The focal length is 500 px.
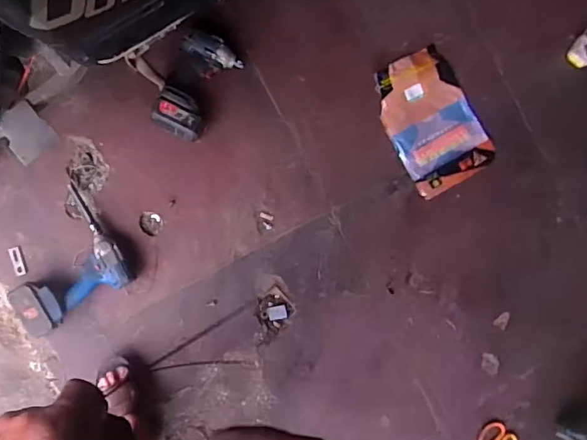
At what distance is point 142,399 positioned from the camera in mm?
1073

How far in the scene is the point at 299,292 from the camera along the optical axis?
115.7cm

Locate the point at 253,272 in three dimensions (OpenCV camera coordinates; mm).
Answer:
(-95, 124, 1151)

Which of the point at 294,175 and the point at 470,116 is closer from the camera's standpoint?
the point at 294,175

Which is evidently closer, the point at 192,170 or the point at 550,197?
the point at 192,170

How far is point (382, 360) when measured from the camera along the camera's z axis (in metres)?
1.185

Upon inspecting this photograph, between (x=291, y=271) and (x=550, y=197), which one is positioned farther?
(x=550, y=197)

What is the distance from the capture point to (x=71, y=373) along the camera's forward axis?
1.021m

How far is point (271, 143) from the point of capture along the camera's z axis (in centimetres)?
117.0

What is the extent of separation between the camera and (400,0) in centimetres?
124.2

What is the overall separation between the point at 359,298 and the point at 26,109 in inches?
31.83

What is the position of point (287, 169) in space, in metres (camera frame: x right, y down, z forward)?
(-0.017, -0.117, 1.171)

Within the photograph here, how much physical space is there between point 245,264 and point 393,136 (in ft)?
1.577

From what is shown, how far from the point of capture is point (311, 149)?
3.898 ft

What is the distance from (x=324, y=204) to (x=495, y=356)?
0.553 m

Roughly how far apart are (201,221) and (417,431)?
0.700 m

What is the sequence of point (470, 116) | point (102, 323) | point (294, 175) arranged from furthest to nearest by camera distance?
point (470, 116), point (294, 175), point (102, 323)

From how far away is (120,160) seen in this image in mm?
1097

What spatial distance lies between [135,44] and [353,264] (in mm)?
676

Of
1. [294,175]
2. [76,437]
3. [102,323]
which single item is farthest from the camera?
[294,175]

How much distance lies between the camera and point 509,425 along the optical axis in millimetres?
1216

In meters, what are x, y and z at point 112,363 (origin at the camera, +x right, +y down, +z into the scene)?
(-0.390, 0.308, 1.019)

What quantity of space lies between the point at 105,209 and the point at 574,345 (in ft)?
3.835
